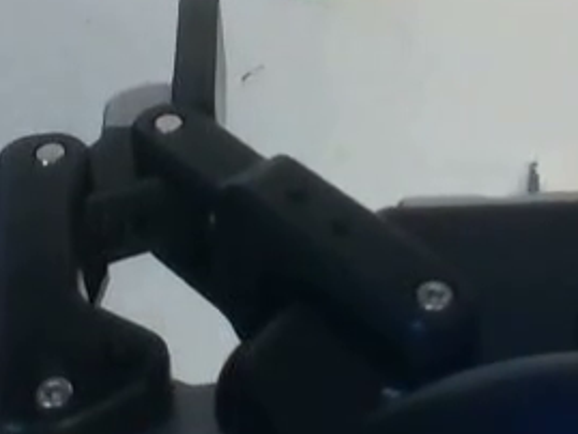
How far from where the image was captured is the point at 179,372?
79.9 cm

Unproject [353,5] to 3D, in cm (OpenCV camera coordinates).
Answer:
(3.1, -10.1, 62.0)

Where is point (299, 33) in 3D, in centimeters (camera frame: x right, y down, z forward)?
(0.5, -8.9, 63.1)

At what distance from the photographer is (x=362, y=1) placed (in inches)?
24.32

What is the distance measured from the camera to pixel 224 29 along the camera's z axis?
0.63 meters

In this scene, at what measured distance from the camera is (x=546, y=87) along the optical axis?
64.7 centimetres

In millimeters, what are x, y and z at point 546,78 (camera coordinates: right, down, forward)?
(127, -69, 644)

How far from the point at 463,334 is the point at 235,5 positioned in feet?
1.65

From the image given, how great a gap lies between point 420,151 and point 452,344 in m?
0.55

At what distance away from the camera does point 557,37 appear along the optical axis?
628 millimetres

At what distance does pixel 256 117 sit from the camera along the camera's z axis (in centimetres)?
66.5

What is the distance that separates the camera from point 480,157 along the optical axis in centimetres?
67.8

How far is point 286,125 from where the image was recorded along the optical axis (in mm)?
668

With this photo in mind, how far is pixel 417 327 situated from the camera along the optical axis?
13.1 centimetres
